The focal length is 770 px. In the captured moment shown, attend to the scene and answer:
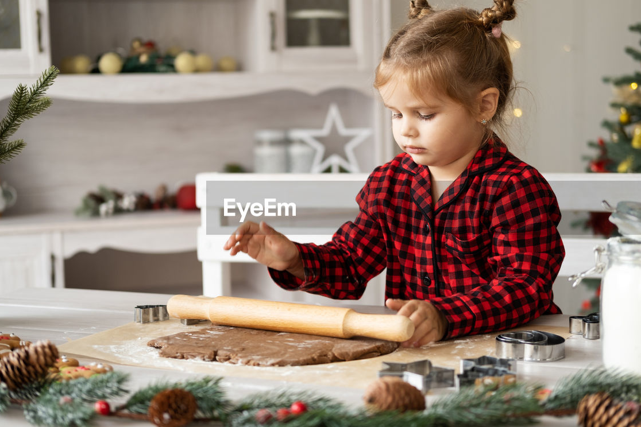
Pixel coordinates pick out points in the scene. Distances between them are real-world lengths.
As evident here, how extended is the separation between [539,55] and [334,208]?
7.06ft

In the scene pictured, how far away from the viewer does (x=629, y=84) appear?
2.62 meters

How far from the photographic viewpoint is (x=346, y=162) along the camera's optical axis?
2954mm

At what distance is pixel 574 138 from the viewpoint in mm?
3490

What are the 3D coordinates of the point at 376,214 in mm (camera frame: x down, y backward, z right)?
(1, -1300, 95)

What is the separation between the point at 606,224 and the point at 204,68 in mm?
1525

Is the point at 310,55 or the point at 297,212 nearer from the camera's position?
the point at 297,212

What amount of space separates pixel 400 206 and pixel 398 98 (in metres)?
0.22

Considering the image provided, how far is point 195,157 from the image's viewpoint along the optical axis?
3.12 meters

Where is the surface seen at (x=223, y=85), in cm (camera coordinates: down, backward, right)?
(-46, -274, -34)

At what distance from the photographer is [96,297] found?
4.03 feet

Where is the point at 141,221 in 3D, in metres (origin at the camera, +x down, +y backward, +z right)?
(0.03, -2.65, -0.62)

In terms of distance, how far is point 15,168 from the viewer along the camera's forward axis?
297 centimetres

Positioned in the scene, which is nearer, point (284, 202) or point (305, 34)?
point (284, 202)

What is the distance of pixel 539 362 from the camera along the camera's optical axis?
827mm

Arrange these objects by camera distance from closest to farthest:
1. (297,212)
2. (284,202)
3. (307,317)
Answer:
(307,317) → (284,202) → (297,212)

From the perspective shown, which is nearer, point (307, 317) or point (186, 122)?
point (307, 317)

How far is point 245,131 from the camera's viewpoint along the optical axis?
3.15 metres

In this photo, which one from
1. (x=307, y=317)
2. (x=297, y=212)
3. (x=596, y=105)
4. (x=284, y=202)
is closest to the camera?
(x=307, y=317)

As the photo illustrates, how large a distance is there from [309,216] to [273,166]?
32 centimetres

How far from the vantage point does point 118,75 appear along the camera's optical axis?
2641 mm

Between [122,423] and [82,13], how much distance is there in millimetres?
2537

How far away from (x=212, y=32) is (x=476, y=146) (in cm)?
206
